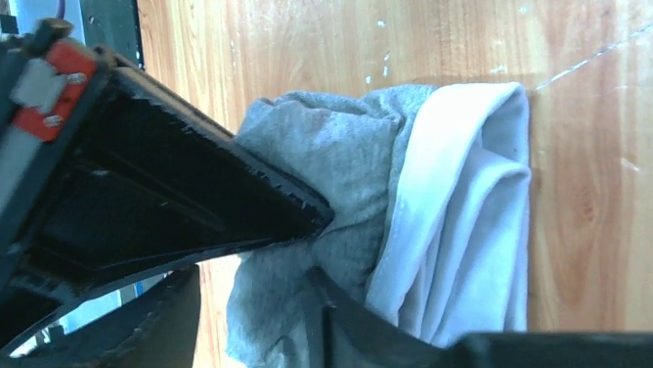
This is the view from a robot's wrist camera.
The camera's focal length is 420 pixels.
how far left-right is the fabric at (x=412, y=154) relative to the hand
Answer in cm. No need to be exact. right by 5 centimetres
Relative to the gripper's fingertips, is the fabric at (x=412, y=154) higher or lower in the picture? higher
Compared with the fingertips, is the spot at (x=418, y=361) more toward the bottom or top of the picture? bottom
